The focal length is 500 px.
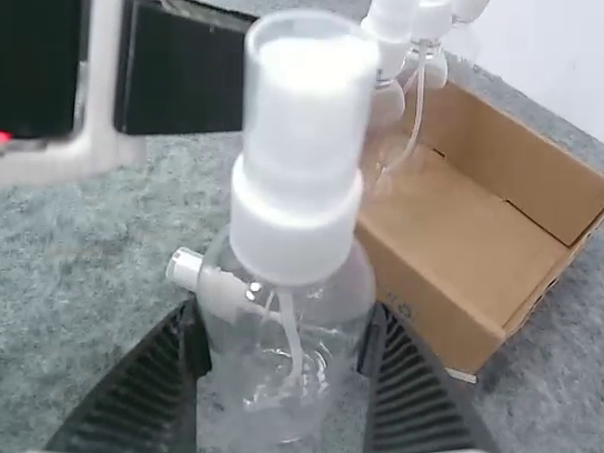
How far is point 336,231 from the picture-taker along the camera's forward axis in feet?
0.30

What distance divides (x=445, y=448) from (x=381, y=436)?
0.01 m

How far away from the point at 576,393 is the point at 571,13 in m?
0.31

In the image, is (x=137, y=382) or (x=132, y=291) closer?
(x=137, y=382)

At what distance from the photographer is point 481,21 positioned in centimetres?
45.6

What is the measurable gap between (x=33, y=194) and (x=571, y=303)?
1.018ft

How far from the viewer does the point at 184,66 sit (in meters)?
0.10

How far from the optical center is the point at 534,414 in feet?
0.81

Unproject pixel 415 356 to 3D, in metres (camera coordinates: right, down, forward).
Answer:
(0.024, 0.027, 0.105)

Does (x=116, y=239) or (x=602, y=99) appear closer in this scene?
(x=116, y=239)

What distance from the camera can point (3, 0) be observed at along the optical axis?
7.7 centimetres

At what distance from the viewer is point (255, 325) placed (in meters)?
0.11

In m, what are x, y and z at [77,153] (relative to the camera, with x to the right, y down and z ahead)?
(-0.043, -0.014, 0.096)

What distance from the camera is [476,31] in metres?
0.46

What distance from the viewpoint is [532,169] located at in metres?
0.32

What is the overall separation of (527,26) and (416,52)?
0.24 meters

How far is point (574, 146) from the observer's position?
0.41 metres

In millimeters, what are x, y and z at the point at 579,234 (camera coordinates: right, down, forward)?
(172, 5, 311)

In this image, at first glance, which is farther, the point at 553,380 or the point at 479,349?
the point at 553,380

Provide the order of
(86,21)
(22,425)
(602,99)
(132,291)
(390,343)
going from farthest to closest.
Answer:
(602,99) > (132,291) > (22,425) > (390,343) > (86,21)

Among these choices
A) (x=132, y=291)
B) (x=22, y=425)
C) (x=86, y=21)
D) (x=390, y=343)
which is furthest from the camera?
(x=132, y=291)

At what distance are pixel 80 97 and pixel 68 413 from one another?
0.521ft

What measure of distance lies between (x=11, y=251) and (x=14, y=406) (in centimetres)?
7.8
